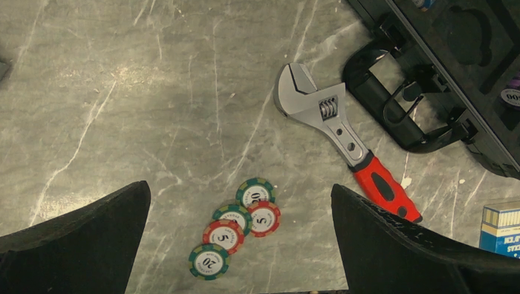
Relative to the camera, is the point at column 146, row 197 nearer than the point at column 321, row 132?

Yes.

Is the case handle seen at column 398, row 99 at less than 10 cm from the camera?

No.

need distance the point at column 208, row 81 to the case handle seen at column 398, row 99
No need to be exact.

About 19 cm.

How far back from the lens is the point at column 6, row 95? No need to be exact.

About 25 cm.

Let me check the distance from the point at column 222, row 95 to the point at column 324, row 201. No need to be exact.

About 15 cm.

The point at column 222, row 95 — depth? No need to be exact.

About 29 cm.

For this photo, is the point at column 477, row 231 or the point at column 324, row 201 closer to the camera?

The point at column 324, row 201.

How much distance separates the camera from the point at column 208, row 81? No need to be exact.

About 29 cm.

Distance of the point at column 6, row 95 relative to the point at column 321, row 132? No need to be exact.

About 27 cm.

